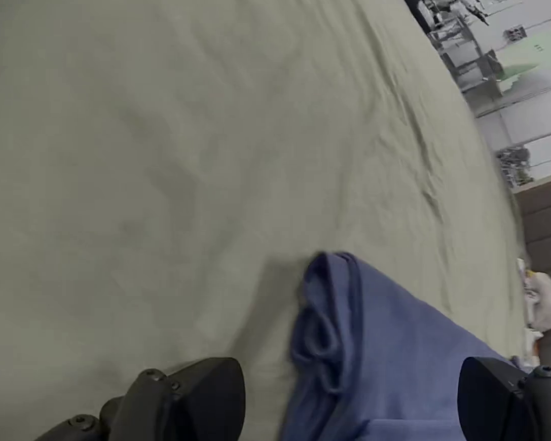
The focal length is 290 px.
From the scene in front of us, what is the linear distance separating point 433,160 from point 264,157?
217 mm

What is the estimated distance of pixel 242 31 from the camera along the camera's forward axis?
4.77 inches

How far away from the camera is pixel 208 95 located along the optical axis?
4.00 inches

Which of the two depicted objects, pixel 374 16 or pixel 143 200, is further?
pixel 374 16

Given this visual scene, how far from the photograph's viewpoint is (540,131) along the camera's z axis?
1.883 m

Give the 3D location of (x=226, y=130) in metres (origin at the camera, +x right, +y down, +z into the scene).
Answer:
(-0.019, -0.033, 0.104)

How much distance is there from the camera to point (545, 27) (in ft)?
9.354

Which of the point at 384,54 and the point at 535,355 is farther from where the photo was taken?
the point at 535,355

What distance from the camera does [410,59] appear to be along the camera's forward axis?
0.336m

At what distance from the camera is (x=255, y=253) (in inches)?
3.89

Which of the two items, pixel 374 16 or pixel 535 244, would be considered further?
pixel 535 244

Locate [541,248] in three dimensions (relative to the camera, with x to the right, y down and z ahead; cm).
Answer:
(111.5, 11.2, 84.6)

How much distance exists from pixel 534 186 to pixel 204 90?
1.570 metres

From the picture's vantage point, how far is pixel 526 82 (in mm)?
2416

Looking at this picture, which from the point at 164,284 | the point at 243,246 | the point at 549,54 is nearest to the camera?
the point at 164,284

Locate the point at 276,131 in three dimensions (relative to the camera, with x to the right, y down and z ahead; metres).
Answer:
(-0.001, -0.038, 0.120)

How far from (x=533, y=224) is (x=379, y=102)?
1295 mm

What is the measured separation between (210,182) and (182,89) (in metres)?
0.036

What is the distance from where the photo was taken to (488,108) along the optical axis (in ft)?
9.001

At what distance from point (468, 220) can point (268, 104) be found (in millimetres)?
299

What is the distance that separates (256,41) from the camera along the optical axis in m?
0.126

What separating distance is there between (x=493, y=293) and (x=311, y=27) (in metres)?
0.406

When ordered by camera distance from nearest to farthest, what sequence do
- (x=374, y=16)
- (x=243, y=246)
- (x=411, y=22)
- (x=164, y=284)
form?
(x=164, y=284)
(x=243, y=246)
(x=374, y=16)
(x=411, y=22)
